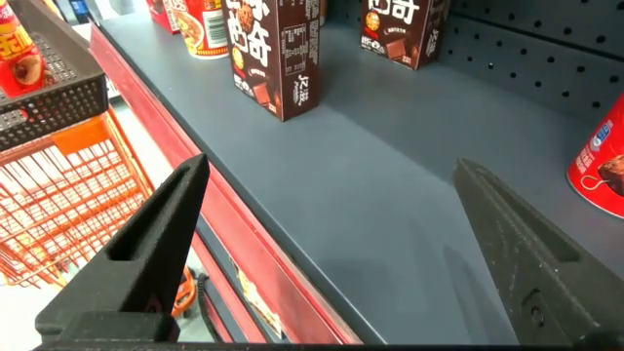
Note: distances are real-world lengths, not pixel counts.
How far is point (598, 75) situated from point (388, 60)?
211 millimetres

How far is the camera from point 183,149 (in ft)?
0.97

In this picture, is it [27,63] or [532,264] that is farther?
[27,63]

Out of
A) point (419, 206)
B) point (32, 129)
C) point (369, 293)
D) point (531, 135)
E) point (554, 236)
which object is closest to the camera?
point (554, 236)

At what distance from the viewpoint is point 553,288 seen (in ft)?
0.24

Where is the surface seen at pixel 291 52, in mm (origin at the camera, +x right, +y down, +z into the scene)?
(-18, -108, 278)

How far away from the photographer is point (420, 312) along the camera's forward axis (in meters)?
0.19

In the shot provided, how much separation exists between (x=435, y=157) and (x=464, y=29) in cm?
18.6

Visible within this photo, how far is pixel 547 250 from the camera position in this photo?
80 mm

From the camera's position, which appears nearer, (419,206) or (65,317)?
(65,317)

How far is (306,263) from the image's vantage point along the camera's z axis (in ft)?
0.69

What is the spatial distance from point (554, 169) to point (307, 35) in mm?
240

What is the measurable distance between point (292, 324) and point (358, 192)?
107 mm

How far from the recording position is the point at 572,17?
28.7 centimetres

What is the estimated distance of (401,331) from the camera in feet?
0.58

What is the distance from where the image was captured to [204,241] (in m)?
0.70

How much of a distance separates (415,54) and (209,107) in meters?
0.25

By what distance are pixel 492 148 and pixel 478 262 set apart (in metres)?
0.13

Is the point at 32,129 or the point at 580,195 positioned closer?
the point at 580,195

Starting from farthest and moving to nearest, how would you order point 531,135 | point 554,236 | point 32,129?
point 32,129 → point 531,135 → point 554,236

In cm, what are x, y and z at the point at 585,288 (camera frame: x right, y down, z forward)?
(6.0, 2.5, 6.9)

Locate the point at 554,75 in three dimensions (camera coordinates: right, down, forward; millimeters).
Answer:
(243, -100, 317)

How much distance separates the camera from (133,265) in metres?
0.07
